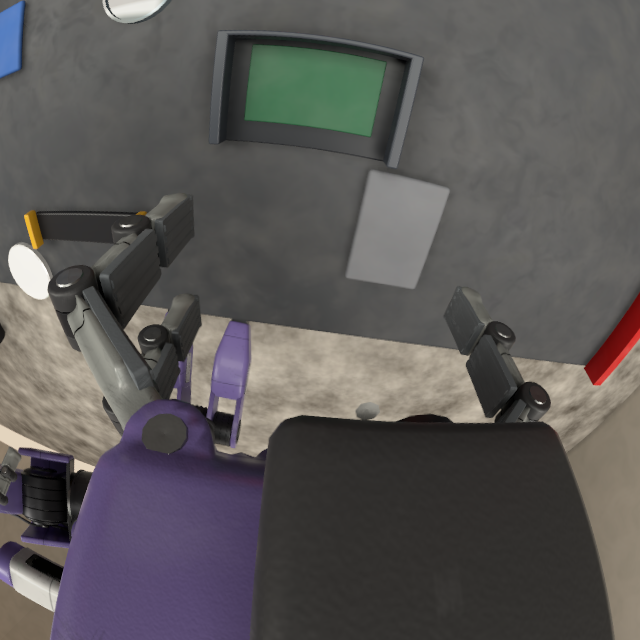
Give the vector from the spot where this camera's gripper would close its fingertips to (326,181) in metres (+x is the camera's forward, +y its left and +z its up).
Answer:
(0.124, -0.002, 0.109)

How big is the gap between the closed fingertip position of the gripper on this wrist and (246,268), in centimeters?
21.0

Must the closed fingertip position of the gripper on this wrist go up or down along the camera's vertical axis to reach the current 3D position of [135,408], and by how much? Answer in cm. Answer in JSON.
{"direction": "down", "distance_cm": 3.5}

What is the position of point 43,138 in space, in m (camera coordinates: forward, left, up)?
(0.226, 0.313, 0.205)

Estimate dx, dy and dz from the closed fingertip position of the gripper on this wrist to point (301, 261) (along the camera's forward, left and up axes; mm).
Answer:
(181, 23, 43)

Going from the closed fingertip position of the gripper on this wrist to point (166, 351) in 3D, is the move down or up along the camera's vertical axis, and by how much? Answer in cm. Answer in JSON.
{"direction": "down", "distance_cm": 3.2}

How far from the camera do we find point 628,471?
1.836m

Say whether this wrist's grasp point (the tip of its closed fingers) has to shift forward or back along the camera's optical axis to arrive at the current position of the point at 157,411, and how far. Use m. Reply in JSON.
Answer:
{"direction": "back", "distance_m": 0.106}

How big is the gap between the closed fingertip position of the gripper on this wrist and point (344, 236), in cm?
17.4

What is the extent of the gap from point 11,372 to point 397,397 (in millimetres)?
3746

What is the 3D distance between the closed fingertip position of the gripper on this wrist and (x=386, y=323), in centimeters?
24.6

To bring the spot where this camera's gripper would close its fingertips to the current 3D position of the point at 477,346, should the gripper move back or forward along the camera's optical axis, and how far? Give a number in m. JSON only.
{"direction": "back", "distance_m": 0.025}

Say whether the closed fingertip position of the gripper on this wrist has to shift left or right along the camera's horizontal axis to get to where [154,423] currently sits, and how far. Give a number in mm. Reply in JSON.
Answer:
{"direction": "left", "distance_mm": 30}

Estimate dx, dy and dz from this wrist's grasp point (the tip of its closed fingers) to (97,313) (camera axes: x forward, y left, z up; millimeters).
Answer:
(-91, 55, -17)

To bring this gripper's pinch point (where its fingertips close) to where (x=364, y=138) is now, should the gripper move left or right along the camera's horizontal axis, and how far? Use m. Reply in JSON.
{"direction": "right", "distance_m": 0.034}

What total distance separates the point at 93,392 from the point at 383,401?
2.361 metres

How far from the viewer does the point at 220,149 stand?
0.257 meters

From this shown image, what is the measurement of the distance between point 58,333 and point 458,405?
290.9 cm

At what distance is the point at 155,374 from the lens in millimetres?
116

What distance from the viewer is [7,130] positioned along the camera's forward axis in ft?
0.682
